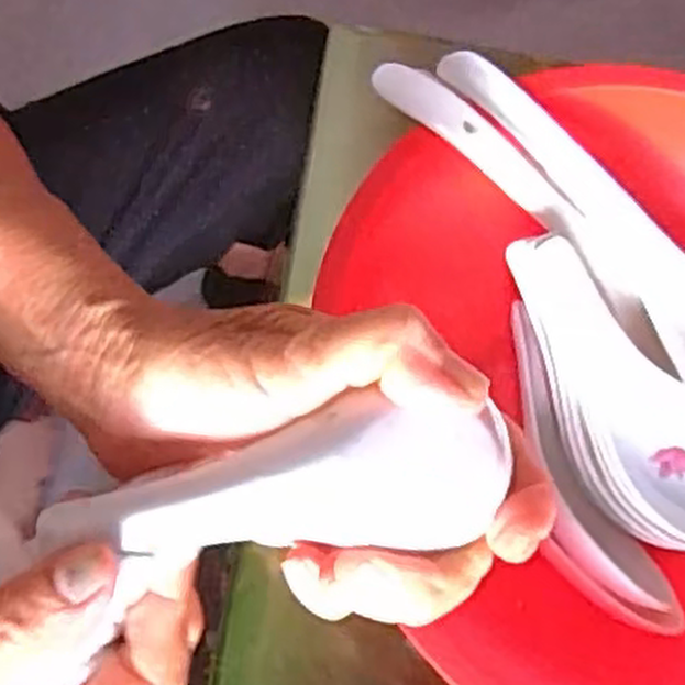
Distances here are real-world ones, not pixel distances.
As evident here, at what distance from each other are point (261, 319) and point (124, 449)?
5.3cm

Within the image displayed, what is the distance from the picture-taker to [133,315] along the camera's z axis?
243 millimetres

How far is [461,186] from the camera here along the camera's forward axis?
372 mm

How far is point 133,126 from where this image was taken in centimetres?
49.8

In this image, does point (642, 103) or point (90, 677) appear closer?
point (90, 677)

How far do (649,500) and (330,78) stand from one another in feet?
0.791

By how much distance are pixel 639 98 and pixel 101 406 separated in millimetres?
257

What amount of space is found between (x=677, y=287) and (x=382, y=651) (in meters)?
0.183

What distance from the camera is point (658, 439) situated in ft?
1.229

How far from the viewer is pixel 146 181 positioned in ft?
1.622

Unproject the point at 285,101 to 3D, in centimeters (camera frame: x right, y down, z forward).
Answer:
(-3.2, -13.3, 48.0)

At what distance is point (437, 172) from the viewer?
0.366 m

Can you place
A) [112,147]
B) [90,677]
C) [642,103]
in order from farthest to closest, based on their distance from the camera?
[112,147] → [642,103] → [90,677]

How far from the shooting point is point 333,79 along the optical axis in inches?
17.90

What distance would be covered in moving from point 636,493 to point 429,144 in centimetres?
15.2

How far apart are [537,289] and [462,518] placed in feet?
0.510

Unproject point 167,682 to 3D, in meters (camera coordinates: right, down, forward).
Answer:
(-0.044, 0.081, 0.225)

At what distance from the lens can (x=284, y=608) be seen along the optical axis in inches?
14.49

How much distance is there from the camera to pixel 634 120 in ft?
1.255

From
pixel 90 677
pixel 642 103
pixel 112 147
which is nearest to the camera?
pixel 90 677

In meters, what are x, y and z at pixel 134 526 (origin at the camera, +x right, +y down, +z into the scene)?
(-0.052, 0.044, 0.220)

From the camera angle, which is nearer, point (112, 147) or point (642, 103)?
point (642, 103)
